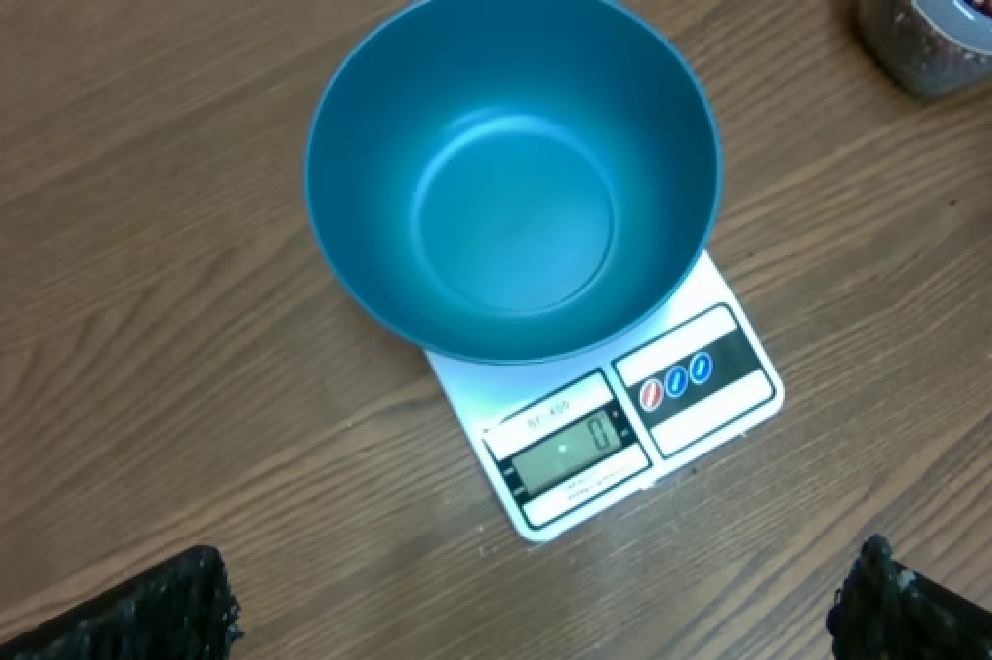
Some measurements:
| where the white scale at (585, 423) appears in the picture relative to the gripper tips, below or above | above |
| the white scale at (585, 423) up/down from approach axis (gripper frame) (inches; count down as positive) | 4 |
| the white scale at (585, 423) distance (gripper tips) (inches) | 9 |
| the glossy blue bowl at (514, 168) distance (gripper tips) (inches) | 11 |
